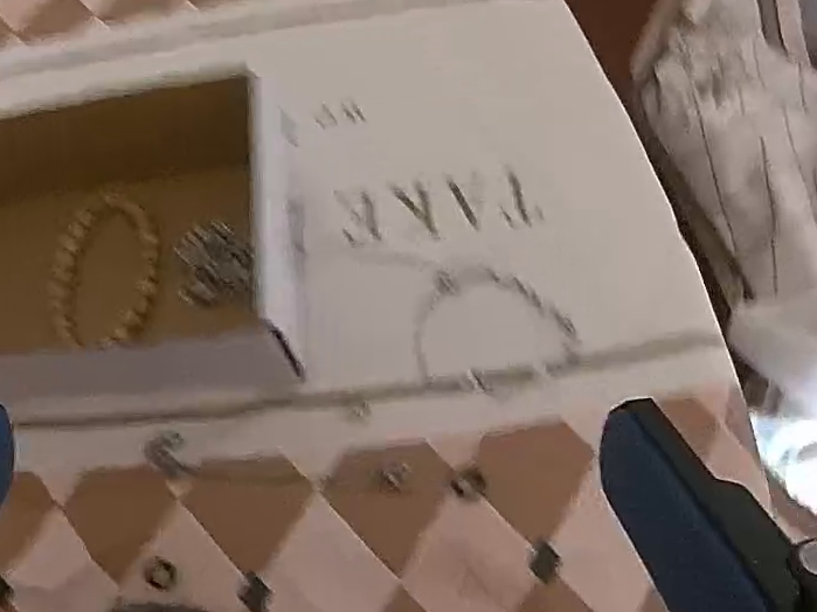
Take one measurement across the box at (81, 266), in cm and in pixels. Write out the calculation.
True size ≈ 14.7 cm
Endpoints: (61, 108), (101, 416)
Size in pixels = √((101 − 61)² + (416 − 108)²) = 311 px
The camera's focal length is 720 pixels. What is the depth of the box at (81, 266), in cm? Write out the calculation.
Distance = focal length × true size / size in pixels = 720 × 14.7 / 311 = 34.0 cm
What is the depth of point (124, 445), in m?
0.309
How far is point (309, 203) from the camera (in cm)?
35.5
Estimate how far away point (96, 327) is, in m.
0.336
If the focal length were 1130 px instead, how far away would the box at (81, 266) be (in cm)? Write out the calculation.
Distance = focal length × true size / size in pixels = 1130 × 14.7 / 311 = 53.4 cm
